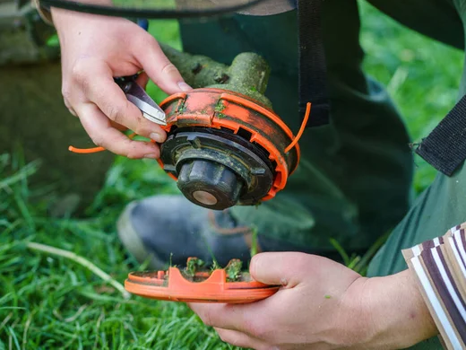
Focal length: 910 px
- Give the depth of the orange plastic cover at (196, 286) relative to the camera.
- around 29.0 in
